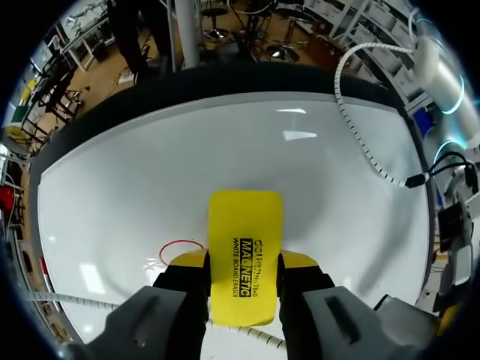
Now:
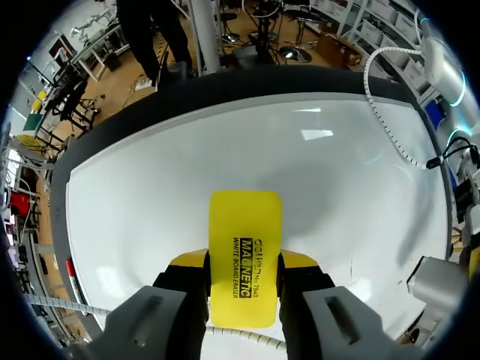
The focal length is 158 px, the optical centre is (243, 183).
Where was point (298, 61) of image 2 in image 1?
[284, 60]
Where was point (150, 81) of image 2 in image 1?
[132, 75]
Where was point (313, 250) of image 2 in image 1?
hidden
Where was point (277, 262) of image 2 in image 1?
on the gripper
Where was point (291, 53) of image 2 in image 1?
[278, 52]
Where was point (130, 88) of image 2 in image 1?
[114, 81]
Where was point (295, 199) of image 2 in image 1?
hidden
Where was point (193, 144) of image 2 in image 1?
[122, 156]
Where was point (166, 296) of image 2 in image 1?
on the gripper
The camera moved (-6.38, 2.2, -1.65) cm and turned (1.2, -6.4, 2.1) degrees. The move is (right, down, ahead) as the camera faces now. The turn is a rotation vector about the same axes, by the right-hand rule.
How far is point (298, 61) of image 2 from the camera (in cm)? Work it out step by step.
Match in image 1: (284, 60)
Lens distortion: too large to triangulate
Depth by eye ~ 124.2 cm
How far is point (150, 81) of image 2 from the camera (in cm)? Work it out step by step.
Match in image 1: (132, 75)
Lens distortion: too large to triangulate
Depth by eye ~ 114.9 cm
